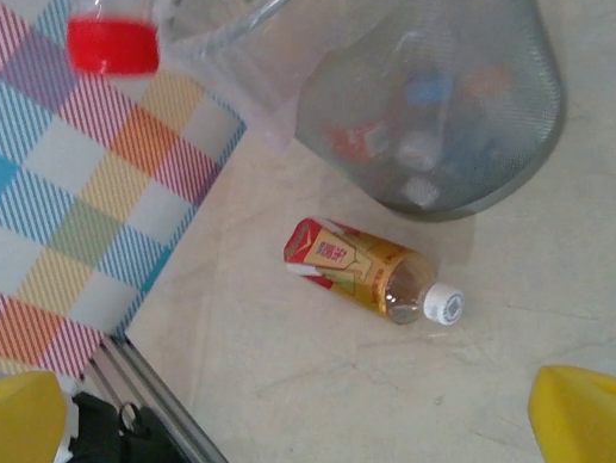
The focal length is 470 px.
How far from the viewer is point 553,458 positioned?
0.091 metres

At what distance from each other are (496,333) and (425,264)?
0.249 ft

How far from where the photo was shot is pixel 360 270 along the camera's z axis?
15.89 inches

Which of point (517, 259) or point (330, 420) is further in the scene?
point (330, 420)

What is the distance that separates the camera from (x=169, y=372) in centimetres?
61.4

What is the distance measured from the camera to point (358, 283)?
403 millimetres

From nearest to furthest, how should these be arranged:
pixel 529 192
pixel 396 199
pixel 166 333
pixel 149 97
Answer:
pixel 529 192
pixel 396 199
pixel 166 333
pixel 149 97

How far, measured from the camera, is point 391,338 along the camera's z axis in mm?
431

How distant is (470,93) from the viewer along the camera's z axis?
329 millimetres

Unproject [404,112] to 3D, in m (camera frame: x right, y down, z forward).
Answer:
(0.068, -0.084, 0.333)

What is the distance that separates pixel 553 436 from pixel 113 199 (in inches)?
29.37

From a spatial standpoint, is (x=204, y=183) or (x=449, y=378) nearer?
(x=449, y=378)

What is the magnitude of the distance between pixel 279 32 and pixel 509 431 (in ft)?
1.006

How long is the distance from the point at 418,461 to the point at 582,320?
0.159 m

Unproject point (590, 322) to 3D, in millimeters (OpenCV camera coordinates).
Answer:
(198, 64, 337)

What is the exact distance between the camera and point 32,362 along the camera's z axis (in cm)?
71.1

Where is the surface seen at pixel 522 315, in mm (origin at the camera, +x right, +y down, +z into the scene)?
(165, 64, 368)

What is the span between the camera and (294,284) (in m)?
0.543

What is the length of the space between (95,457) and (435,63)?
443 millimetres

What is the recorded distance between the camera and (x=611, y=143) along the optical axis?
38.5 centimetres

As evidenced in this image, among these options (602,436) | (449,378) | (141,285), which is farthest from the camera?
(141,285)

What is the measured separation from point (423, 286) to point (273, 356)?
200 millimetres

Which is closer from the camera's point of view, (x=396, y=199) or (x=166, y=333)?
(x=396, y=199)
